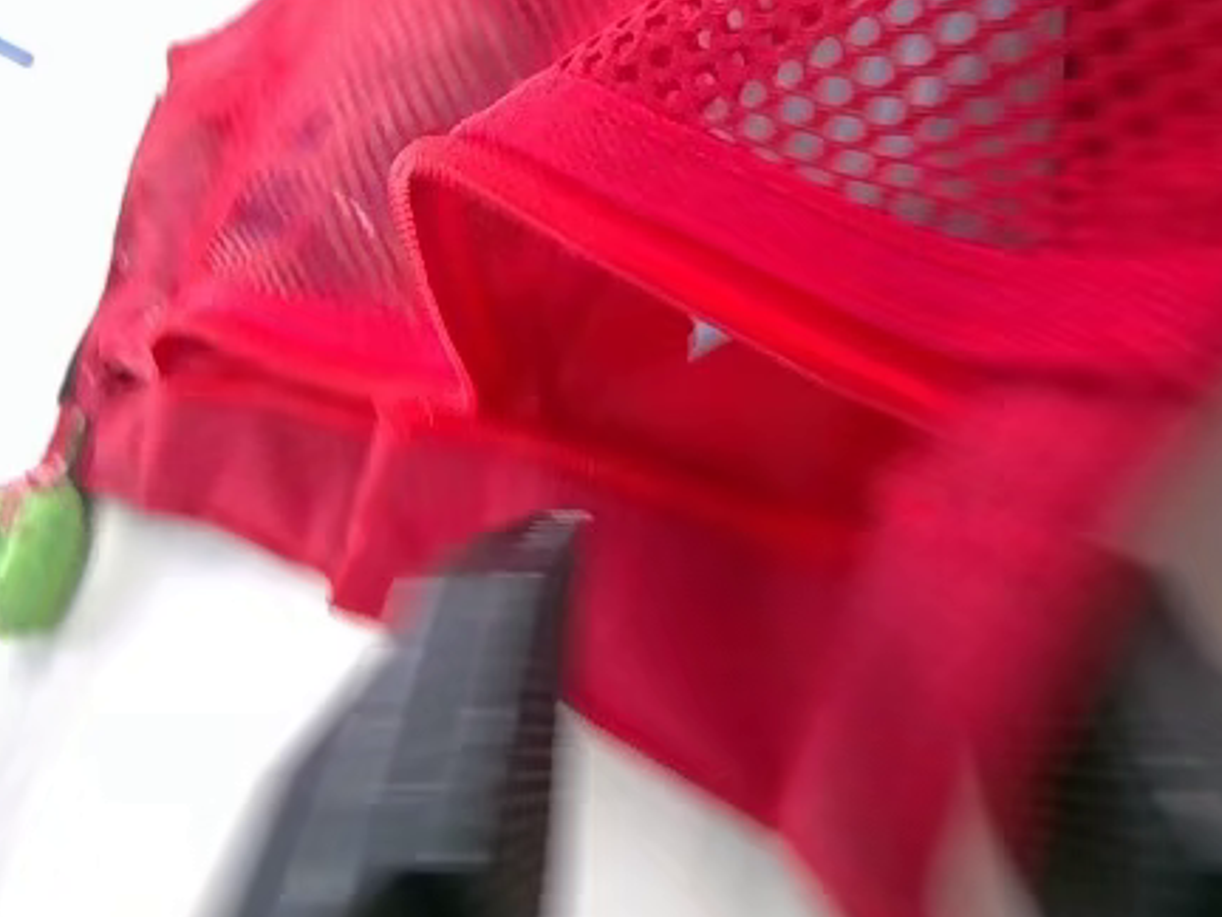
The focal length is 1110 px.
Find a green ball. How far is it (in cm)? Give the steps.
Position in the image: (29, 544)
Endpoints: (31, 491), (31, 632)
Apparent span = 632 − 491 = 141 px
Real span ≈ 4.4 cm
Distance = focal length × real span ÷ apparent span = 1110 × 4.4 ÷ 141 = 34.6 cm
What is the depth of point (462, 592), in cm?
7.7
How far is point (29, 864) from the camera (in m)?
0.31
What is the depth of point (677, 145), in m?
0.10
